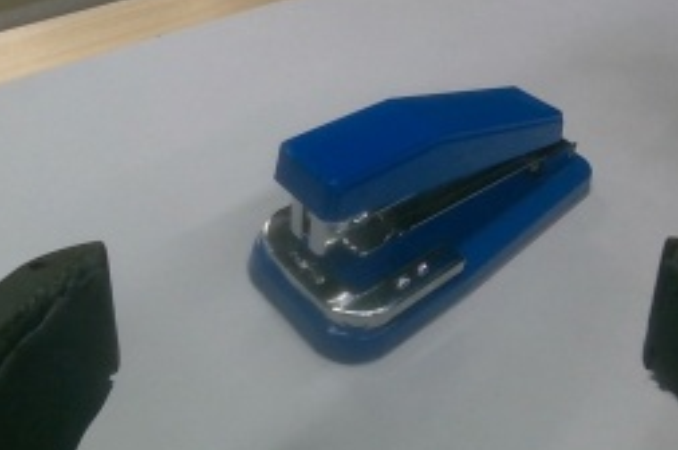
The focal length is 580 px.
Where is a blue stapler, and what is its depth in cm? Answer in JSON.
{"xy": [427, 180], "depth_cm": 16.7}
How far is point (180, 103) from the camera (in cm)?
26.3
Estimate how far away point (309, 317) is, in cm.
17.1
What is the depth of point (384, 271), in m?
0.173
